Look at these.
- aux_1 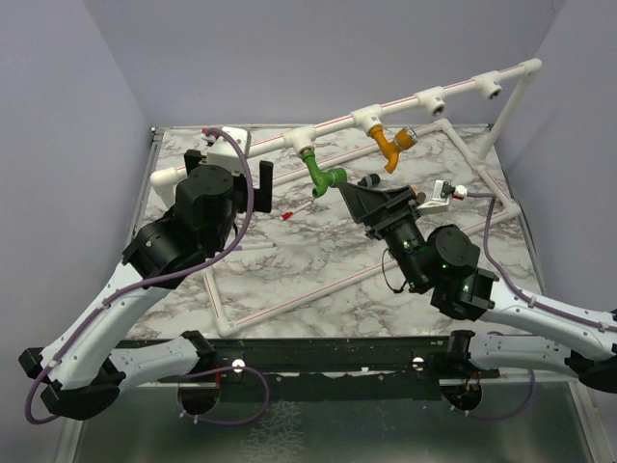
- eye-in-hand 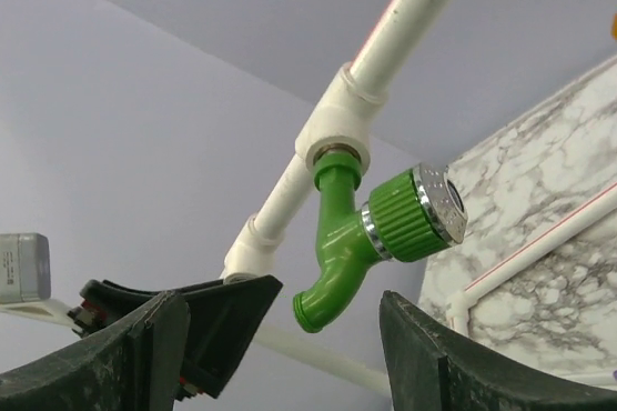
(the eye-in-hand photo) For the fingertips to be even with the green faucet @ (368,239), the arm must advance 1.7 inches.
